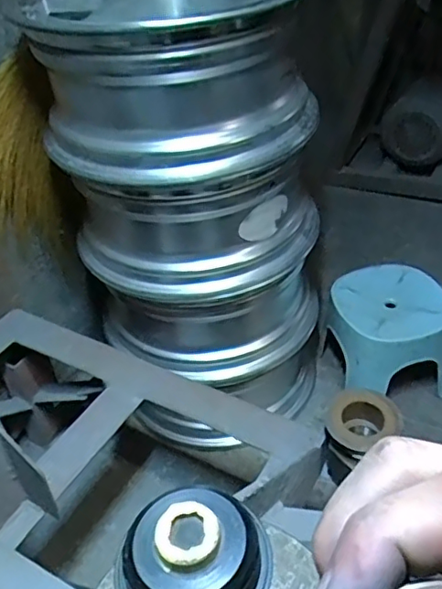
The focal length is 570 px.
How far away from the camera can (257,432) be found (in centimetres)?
77.5

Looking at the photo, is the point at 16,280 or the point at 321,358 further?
the point at 321,358

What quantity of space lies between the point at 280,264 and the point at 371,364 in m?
0.293

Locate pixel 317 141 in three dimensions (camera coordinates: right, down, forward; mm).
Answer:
(266, -425, 1548)

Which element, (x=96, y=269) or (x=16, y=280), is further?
(x=16, y=280)

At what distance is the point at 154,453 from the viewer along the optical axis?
1.097m

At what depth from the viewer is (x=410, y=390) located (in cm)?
108.7

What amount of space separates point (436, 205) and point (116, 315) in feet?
3.102

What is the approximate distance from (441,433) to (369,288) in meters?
0.304

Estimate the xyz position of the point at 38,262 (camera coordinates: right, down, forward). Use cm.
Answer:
(-33.7, -6.1, 106.2)

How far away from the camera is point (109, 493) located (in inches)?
41.61

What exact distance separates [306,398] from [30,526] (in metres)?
0.595

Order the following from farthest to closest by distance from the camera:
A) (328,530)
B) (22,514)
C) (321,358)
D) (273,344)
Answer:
1. (321,358)
2. (273,344)
3. (22,514)
4. (328,530)

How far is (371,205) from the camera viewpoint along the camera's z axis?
1569 millimetres

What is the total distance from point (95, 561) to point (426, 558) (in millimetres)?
946

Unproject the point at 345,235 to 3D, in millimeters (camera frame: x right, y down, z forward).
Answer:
(335, -159, 1507)

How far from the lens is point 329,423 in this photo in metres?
0.661

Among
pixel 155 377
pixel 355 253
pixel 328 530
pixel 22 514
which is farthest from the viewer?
pixel 355 253

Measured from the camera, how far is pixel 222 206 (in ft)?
2.700

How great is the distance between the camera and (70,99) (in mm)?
742

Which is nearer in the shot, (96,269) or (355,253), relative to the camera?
(96,269)

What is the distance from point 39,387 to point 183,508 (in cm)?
85.6

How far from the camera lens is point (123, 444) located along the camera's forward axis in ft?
3.698
